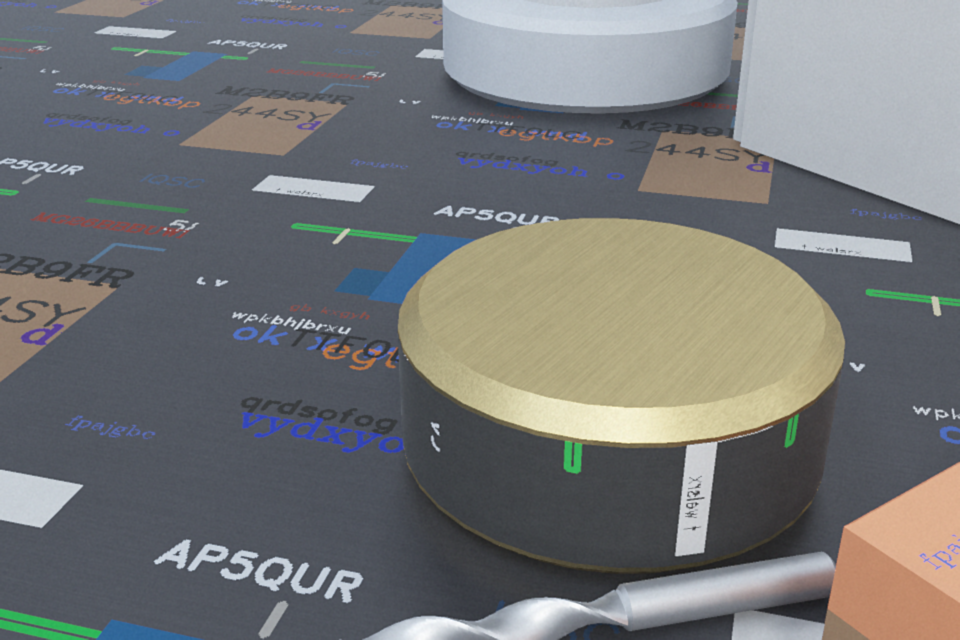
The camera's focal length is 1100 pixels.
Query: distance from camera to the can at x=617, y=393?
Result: 18.1 cm
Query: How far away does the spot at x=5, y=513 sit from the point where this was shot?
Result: 21.0 cm
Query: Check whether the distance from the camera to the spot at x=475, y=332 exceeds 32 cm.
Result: No
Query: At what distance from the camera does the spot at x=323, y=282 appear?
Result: 29.5 cm
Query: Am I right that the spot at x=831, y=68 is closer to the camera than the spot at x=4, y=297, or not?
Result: No
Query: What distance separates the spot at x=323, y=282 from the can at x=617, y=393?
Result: 13.3 cm
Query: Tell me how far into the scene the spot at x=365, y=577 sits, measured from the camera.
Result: 19.4 cm
